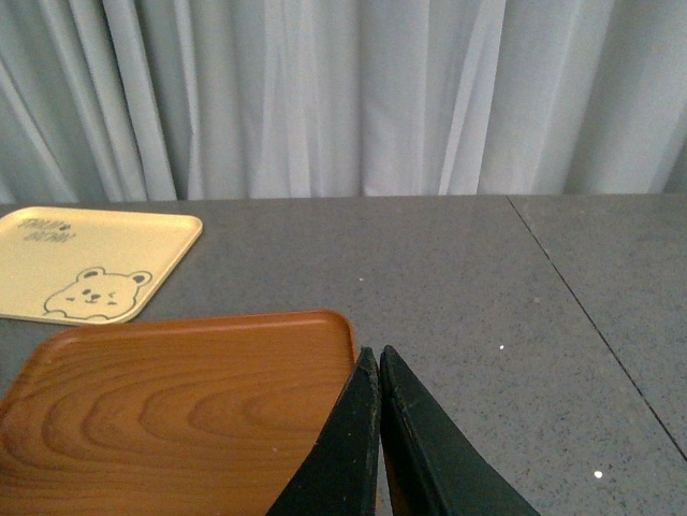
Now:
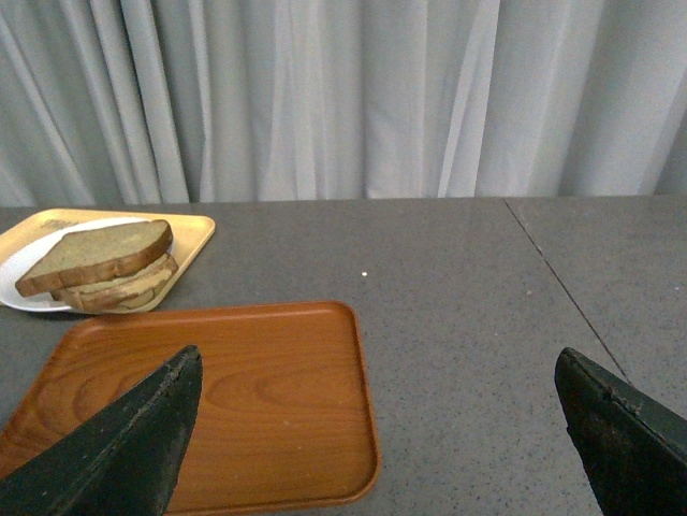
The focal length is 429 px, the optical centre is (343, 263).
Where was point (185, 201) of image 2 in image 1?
[172, 198]
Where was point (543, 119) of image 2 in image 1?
[551, 113]
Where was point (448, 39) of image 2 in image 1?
[451, 26]
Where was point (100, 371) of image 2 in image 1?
[73, 389]
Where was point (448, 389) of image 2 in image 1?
[451, 410]
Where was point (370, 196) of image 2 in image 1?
[368, 193]
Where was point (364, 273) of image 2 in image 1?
[361, 278]
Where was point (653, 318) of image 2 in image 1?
[669, 329]
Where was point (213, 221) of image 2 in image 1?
[200, 221]
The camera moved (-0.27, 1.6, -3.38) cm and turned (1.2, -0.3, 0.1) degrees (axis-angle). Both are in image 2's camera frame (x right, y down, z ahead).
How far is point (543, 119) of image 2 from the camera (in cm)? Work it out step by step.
In image 1: (551, 113)
Lens distortion: small
Without the rotation = (551, 113) rotated by (-1.2, 0.3, -0.1) degrees = (552, 122)
Disparity in x = 552 - 543 = 9 px, too small to triangulate
Depth by eye ≈ 63.1 cm
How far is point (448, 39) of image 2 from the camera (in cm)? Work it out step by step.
In image 1: (451, 26)
Lens distortion: small
Without the rotation = (451, 26) rotated by (-1.2, 0.3, -0.1) degrees = (452, 37)
Disparity in x = 452 - 448 = 4 px, too small to triangulate
Depth by eye ≈ 56.5 cm
